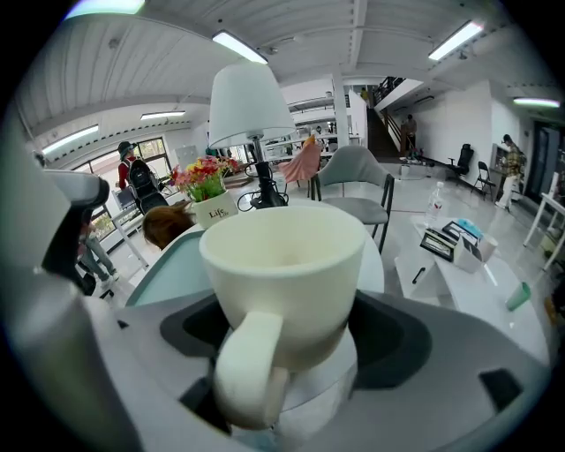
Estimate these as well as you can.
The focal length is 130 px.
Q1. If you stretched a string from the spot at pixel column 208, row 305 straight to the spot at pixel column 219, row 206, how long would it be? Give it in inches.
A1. Looks like 13.2 in.

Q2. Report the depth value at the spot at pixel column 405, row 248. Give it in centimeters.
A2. The camera is 70.2 cm from the spot at pixel column 405, row 248.

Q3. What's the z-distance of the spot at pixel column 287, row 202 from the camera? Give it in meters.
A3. The spot at pixel column 287, row 202 sits about 0.378 m away.

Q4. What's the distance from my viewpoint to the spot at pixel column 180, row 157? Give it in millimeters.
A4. Roughly 3329 mm.

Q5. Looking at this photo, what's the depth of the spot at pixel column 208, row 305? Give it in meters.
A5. Roughly 0.054 m from the viewpoint.

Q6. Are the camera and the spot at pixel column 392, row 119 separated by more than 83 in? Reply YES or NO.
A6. YES

